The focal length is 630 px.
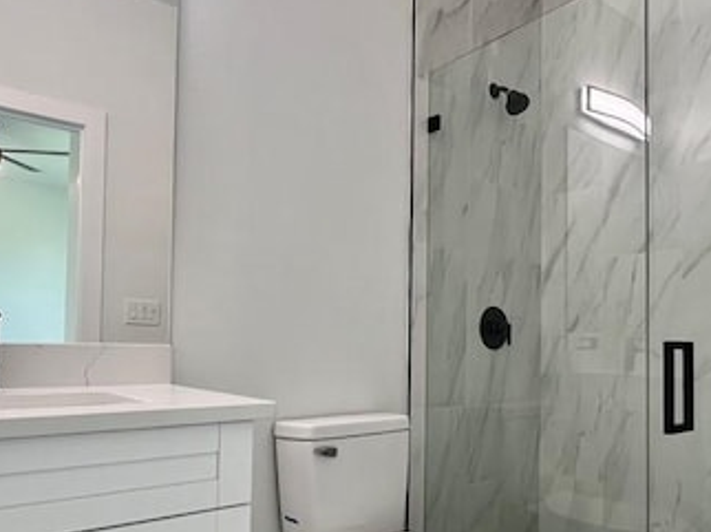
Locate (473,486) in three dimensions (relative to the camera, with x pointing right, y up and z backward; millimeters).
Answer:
(412, -775, -2129)

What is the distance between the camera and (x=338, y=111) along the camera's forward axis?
6.63 ft

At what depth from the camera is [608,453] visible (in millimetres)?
2071

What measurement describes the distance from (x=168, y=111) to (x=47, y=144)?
30cm

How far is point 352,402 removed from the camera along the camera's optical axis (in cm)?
195

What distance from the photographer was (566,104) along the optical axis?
90.3 inches

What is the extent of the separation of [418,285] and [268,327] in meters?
0.62

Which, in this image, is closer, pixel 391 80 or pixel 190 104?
pixel 190 104

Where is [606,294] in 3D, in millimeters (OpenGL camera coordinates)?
(863, -106, -2156)

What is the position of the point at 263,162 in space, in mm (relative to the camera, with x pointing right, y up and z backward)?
(-259, 286, -1826)

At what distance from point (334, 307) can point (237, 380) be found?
0.40 metres

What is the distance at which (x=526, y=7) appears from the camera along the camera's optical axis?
2.72 m

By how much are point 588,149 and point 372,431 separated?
4.11 feet

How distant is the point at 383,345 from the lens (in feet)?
6.75

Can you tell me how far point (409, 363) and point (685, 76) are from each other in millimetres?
1286

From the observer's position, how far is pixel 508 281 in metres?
2.31

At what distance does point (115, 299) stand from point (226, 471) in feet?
1.99

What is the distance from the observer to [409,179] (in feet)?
7.21

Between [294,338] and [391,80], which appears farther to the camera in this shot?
[391,80]

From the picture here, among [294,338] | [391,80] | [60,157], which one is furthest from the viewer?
[391,80]

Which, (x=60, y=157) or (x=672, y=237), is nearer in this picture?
(x=60, y=157)

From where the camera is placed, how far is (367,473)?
5.75ft

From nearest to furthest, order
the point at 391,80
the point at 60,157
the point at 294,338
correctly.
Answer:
the point at 60,157, the point at 294,338, the point at 391,80
